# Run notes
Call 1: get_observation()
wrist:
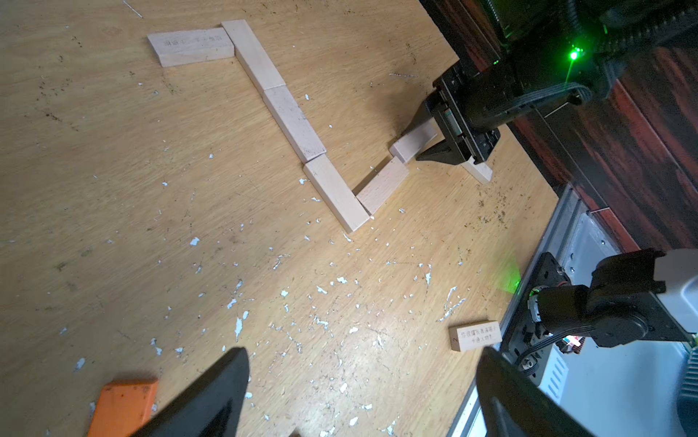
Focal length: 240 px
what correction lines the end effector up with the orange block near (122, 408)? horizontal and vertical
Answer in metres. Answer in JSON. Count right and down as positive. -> {"right_m": -0.159, "down_m": 0.093}
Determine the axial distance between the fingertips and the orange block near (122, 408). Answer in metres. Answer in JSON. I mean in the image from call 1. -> {"estimate_m": 0.032}
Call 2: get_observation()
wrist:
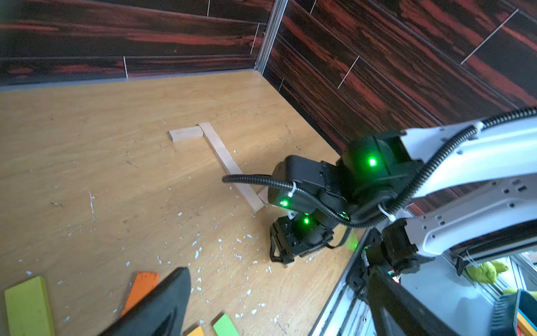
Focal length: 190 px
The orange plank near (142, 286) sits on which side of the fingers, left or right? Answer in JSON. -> {"estimate": "left"}
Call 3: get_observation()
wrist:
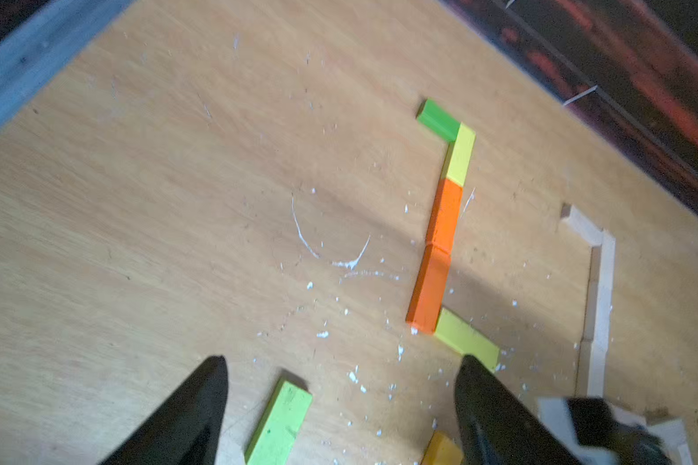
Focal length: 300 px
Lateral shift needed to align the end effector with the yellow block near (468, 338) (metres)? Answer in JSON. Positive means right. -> {"right_m": 0.152}
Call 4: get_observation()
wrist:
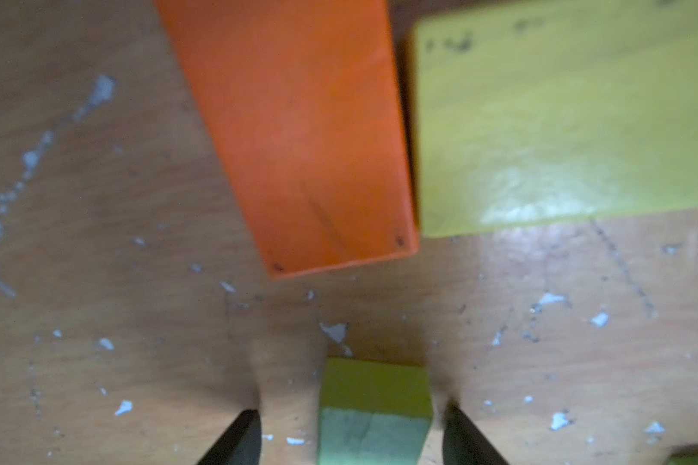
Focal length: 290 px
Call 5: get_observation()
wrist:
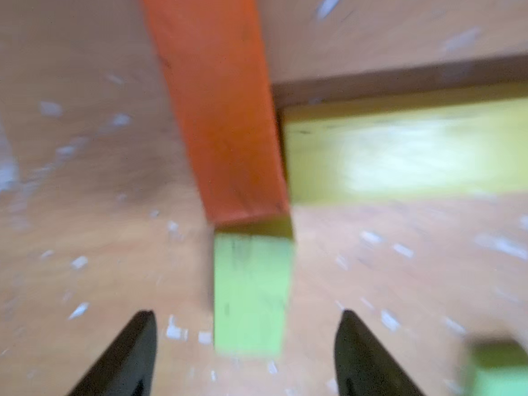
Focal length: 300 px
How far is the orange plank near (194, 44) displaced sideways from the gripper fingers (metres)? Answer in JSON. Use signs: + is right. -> {"right_m": -0.012}
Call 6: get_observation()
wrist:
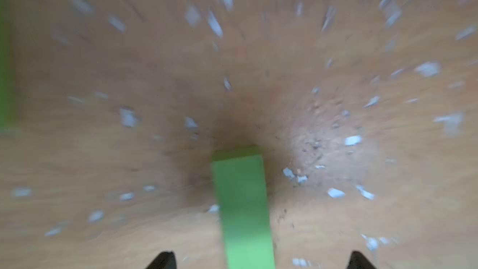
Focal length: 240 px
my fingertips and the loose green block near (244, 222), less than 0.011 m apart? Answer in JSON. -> {"estimate": false}
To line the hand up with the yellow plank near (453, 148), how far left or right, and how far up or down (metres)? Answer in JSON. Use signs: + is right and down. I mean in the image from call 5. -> {"right_m": 0.067, "down_m": -0.046}
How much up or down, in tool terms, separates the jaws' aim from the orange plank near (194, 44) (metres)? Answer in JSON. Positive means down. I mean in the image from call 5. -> {"down_m": -0.076}
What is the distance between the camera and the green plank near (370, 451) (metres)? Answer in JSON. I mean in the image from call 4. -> {"estimate_m": 0.077}
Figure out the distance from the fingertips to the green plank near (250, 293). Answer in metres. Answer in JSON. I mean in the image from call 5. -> {"estimate_m": 0.024}
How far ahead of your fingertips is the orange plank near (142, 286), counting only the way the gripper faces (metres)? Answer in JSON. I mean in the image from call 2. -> {"estimate_m": 0.112}
